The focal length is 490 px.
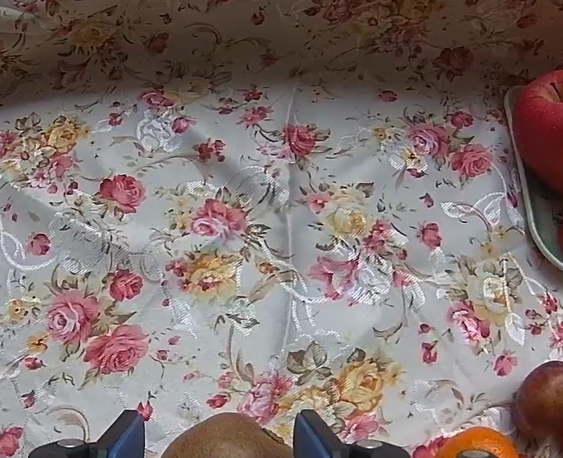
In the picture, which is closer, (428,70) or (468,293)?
(468,293)

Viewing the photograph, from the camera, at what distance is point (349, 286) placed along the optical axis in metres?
0.228

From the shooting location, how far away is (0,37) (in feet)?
0.789

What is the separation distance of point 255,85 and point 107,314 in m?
0.162

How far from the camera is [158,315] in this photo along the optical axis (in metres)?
0.213

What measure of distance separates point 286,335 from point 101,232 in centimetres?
10.1

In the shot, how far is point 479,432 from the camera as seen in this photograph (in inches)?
6.89

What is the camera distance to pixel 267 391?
200 millimetres

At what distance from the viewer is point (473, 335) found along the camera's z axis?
0.718 feet

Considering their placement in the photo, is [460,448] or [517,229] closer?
[460,448]

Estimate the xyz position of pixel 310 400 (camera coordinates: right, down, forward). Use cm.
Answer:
(1.3, 7.3, 20.0)

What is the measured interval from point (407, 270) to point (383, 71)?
137 mm

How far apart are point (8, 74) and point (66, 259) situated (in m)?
0.152

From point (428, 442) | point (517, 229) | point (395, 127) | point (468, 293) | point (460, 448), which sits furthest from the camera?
point (395, 127)

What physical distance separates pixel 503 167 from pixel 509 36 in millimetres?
89

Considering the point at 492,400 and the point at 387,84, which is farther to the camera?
the point at 387,84

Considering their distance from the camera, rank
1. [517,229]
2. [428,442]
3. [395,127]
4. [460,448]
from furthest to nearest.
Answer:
[395,127] → [517,229] → [428,442] → [460,448]

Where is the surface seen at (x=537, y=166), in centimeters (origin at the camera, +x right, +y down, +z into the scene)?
(14.3, -4.0, 24.6)

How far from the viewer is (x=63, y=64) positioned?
0.926ft

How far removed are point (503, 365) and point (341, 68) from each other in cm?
19.8

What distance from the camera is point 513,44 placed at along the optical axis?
27.8 cm

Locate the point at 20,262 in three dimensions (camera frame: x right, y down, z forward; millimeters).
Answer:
(-131, 14, 220)

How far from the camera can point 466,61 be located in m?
0.296
